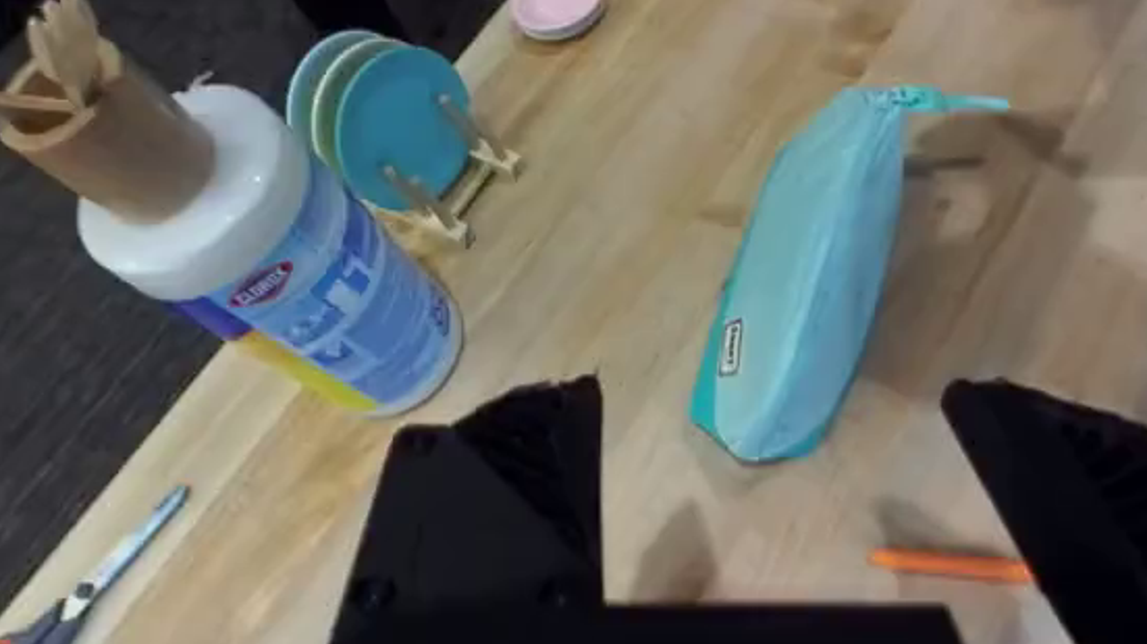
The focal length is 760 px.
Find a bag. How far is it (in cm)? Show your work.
Location: (817, 271)
Endpoints: (719, 441), (916, 85)
Apparent size = √((916 − 719)² + (441 − 85)²) = 407 px
Actual size ≈ 22.6 cm
Distance = focal length × actual size ÷ apparent size = 760 × 22.6 ÷ 407 = 42.2 cm
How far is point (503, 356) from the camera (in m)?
0.52
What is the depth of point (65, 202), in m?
2.04
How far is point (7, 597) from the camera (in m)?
1.57
